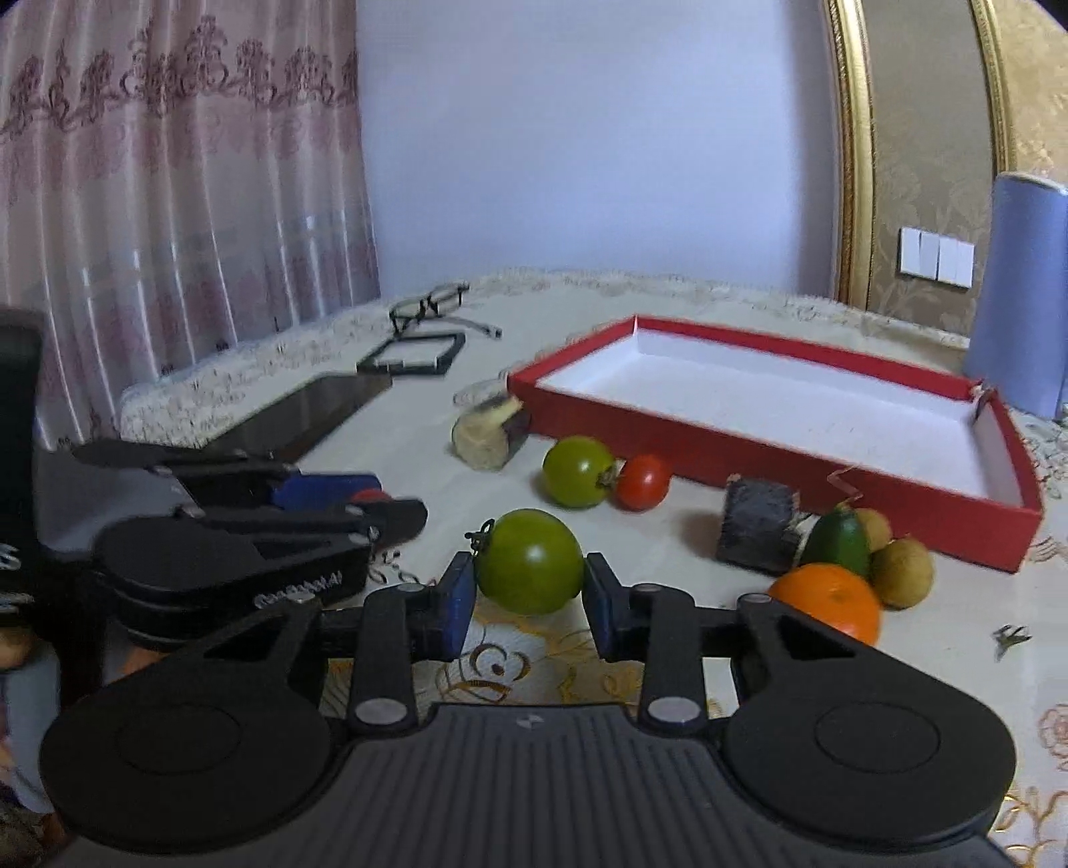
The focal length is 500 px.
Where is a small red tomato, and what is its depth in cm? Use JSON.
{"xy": [643, 483], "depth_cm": 22.6}
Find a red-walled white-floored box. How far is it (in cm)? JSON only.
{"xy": [721, 402], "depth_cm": 33.1}
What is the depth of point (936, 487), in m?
0.17
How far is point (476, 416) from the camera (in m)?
0.27
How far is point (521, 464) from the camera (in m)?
0.28
